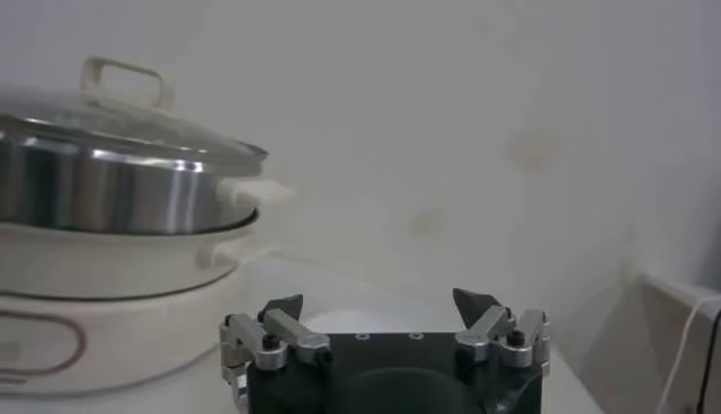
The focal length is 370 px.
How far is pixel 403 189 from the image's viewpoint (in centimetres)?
70.6

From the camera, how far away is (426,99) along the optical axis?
67.4cm

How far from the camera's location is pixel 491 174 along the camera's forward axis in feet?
2.23

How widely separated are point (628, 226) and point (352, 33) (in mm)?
604

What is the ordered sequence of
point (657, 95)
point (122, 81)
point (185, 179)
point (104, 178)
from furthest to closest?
point (122, 81) > point (657, 95) > point (185, 179) > point (104, 178)

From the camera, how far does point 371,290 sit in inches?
27.29

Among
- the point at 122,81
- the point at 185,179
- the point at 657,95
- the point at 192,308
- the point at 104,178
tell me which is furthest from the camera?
the point at 122,81

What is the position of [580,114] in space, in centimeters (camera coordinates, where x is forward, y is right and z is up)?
(64.0, 37.2, 16.8)

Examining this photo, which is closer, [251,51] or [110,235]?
[110,235]

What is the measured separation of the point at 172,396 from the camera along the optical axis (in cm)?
33.4

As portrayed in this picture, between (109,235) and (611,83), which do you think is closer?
(109,235)

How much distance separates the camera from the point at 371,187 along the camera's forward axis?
0.71 m

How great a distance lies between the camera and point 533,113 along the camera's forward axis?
651 millimetres

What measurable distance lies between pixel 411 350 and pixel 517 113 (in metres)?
0.61

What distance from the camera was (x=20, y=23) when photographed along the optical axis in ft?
2.43

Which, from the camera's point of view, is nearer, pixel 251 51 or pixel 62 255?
pixel 62 255

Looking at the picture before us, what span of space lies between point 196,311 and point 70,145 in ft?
0.59

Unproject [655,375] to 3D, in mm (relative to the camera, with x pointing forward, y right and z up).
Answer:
(701, 549, -310)

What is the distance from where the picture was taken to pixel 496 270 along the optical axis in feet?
2.33

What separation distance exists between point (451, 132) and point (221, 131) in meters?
0.44

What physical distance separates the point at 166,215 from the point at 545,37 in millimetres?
644

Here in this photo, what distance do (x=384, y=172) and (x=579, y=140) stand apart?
0.35 metres

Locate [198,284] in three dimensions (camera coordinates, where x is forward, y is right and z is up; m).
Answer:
(0.350, -0.156, -0.068)
